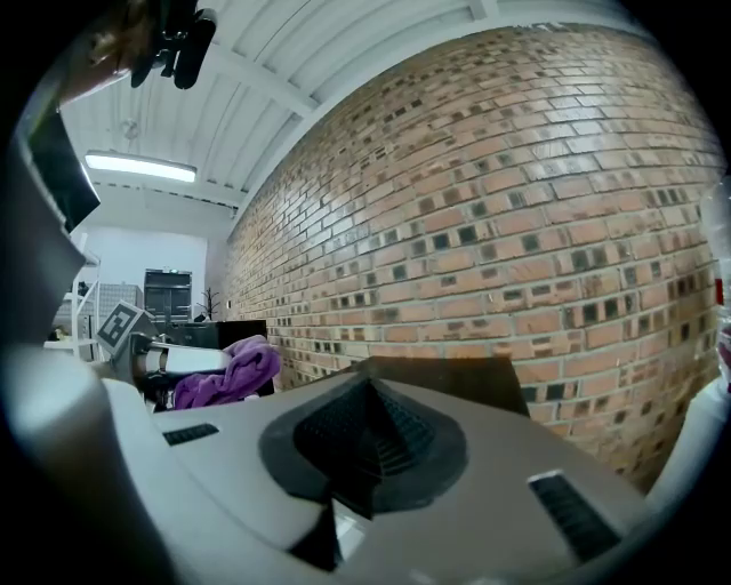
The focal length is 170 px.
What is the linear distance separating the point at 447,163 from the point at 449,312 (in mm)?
441

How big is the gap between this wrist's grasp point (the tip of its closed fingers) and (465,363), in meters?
0.366

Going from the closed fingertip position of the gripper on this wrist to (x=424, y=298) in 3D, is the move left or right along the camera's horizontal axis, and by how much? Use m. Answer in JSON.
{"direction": "right", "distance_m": 0.169}

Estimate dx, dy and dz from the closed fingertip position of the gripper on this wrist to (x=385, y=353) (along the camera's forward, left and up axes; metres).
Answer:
(0.432, -0.068, -0.159)

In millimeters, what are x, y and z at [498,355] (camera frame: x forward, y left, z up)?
(347, -323, -165)

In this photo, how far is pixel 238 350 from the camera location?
16.7 centimetres

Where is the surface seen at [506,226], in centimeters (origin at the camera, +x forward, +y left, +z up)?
(34.2, -34.3, 15.2)

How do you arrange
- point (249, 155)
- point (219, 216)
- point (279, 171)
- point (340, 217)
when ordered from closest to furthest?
point (340, 217) < point (279, 171) < point (249, 155) < point (219, 216)

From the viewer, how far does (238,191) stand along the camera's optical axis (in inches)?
71.94

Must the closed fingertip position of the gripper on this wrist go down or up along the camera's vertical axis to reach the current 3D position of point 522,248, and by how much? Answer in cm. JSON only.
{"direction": "up", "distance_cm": 14.8}

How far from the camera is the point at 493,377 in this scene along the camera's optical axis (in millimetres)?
252

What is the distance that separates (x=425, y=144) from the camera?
46.4 cm

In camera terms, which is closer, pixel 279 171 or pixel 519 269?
pixel 519 269

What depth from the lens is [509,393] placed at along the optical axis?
18.7cm

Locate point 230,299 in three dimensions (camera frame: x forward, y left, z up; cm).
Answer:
(190.1, 178.4, -14.8)

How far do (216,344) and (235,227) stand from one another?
203.5cm

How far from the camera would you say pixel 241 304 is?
153.3 cm

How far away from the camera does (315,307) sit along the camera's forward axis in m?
0.759

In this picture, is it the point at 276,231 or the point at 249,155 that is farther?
the point at 249,155

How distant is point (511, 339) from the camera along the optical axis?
33.1 cm

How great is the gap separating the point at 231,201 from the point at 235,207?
214 millimetres

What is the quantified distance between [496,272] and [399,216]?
328 mm

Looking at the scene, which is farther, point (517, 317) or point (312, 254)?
point (312, 254)

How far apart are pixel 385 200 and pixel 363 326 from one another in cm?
44.4

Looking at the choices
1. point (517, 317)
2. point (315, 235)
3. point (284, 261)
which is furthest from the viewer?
point (284, 261)

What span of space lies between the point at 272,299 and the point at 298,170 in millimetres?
862

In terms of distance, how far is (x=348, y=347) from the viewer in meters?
0.633
